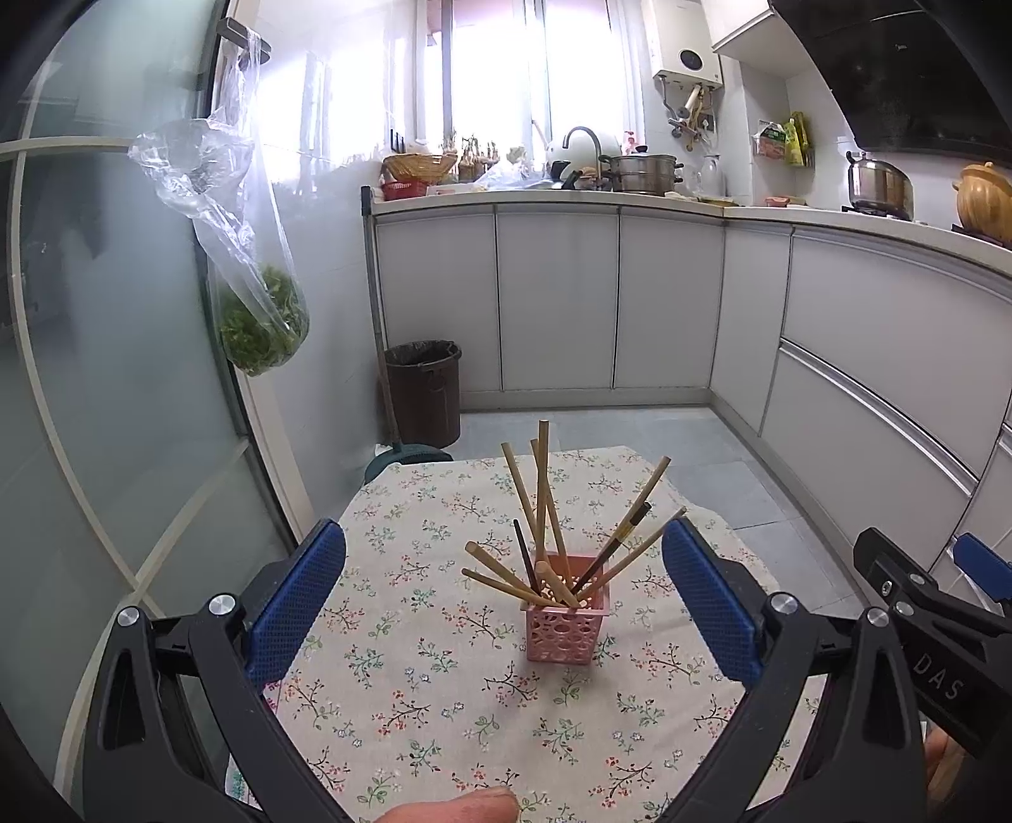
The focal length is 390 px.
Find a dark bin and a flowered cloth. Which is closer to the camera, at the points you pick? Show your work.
Dark bin: at (423, 370), depth ≈ 109.6 cm
Flowered cloth: at (412, 692), depth ≈ 31.3 cm
Comparison: 31.3 < 109.6
Answer: flowered cloth
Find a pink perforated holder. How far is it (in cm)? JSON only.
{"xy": [560, 635], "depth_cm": 32.4}
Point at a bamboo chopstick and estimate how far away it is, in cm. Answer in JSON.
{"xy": [529, 596], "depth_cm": 29.6}
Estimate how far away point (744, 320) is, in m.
1.10
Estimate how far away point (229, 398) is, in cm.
39.6
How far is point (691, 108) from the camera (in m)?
1.25
